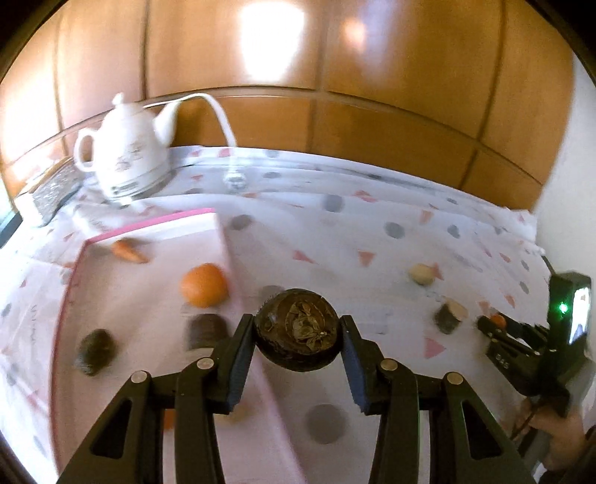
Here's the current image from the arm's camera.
- If the pink-rimmed tray @ (157, 225) were slid straight up to the top edge of the photo, would it still be in the left half?
- Yes
- Imagine a barrier running down the left edge of the frame. Which would be nearer to it sideways, the white kettle or the dark brown round fruit @ (298, 330)?
- The white kettle
- Is it wrong to say that the dark brown round fruit @ (298, 330) sits left of the white kettle from the camera's point of view?
- Yes
- Would a student be correct in claiming the camera is closer to the white kettle than to the dark brown round fruit @ (298, 330)?
- No
- If y coordinates were measured upward from the bottom edge of the photo, which of the white kettle or the dark brown round fruit @ (298, 330) would have the smaller y?
- The dark brown round fruit
- Would a camera move just long enough to touch the white kettle be too short to touch the dark brown round fruit @ (298, 330)?
- No
